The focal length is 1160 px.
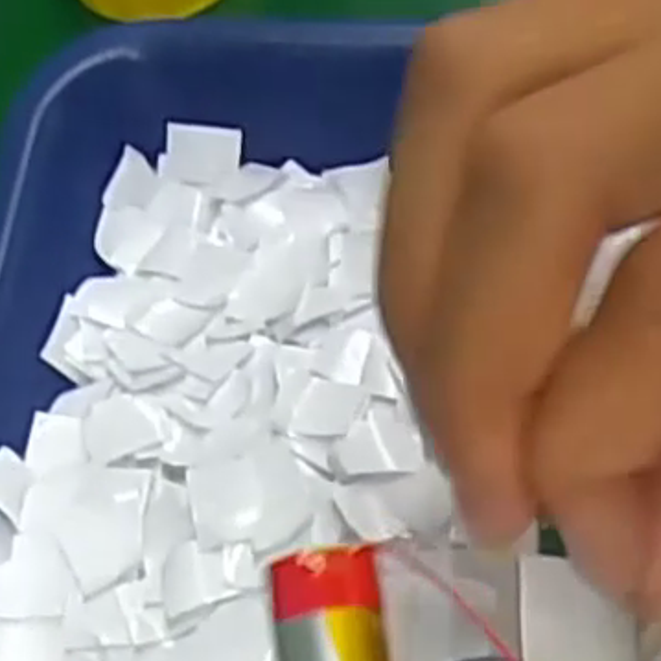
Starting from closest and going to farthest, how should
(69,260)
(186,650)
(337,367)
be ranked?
(186,650) → (337,367) → (69,260)

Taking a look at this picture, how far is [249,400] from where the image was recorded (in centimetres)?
27.6

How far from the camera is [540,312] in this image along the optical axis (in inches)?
5.16

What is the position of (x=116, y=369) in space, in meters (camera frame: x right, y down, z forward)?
(-0.053, 0.010, 0.288)

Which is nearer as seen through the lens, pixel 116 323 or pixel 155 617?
pixel 155 617

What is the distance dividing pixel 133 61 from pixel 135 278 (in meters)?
0.06

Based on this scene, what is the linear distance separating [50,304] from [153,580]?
81mm

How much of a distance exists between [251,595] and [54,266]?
10.5cm

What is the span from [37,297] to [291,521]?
0.09m

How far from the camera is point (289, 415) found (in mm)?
264

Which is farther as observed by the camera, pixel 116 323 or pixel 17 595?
pixel 116 323

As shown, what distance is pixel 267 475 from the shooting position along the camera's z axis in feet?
0.85

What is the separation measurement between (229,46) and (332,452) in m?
0.12

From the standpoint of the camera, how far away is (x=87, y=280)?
30.5 cm

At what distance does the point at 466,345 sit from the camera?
0.444 ft

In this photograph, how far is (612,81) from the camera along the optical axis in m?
0.13

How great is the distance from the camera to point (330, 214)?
0.31 meters

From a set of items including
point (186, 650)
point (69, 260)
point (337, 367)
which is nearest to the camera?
point (186, 650)

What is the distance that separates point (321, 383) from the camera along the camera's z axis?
26.8 cm

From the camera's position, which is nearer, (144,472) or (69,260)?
(144,472)

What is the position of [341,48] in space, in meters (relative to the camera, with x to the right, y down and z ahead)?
(0.003, -0.075, 0.312)

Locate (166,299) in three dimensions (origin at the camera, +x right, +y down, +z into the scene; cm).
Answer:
(-4.2, -0.8, 29.8)

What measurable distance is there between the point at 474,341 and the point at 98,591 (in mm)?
146
